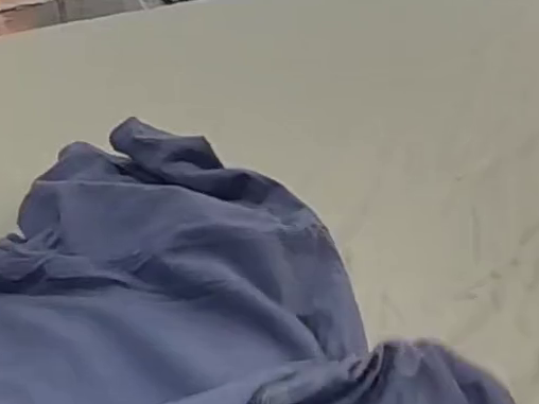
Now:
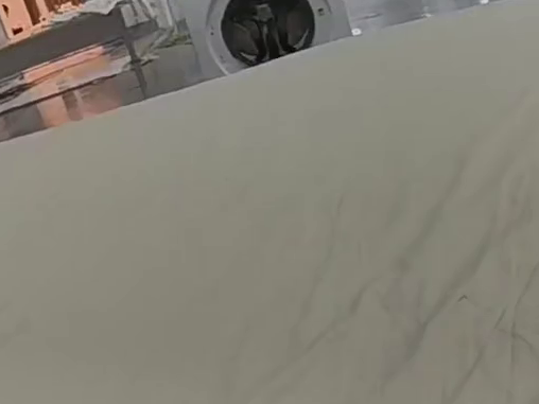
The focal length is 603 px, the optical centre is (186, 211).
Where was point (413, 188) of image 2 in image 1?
[305, 139]
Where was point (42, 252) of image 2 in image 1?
out of view
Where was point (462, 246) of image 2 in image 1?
[345, 202]
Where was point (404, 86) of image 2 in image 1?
[317, 41]
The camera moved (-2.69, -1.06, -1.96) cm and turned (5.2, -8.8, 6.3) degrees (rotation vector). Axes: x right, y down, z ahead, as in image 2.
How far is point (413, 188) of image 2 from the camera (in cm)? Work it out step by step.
In image 1: (305, 139)
Lens distortion: too large to triangulate
Estimated depth ≈ 50.2 cm
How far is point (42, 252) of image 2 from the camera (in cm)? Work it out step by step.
In image 1: out of view, so can't triangulate
Estimated depth ≈ 64.5 cm
